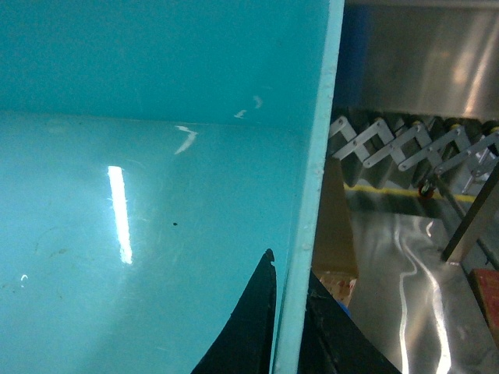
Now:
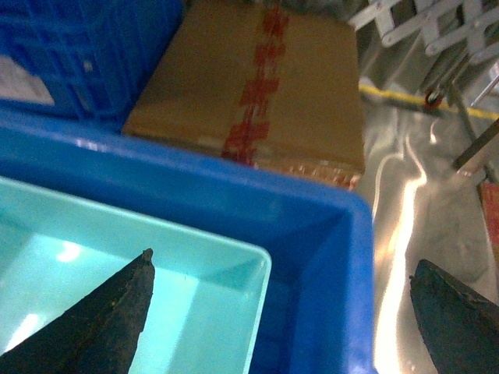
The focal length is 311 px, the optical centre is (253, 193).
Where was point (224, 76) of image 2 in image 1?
hidden
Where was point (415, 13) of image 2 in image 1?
[383, 145]
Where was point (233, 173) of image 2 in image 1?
hidden
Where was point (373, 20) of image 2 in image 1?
[353, 152]
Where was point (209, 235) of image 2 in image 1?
hidden
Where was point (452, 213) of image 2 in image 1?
[448, 300]
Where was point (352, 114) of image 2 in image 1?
[344, 231]
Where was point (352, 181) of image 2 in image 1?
[351, 284]
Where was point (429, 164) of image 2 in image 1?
[422, 257]
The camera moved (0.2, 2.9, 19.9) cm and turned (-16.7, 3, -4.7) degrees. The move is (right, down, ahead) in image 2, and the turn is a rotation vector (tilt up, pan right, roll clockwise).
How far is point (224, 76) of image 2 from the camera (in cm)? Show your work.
Same point in image 1: hidden, so can't triangulate
Depth by eye ≈ 57.1 cm
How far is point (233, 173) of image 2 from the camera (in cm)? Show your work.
Same point in image 1: hidden, so can't triangulate
Depth by eye ≈ 23.4 cm
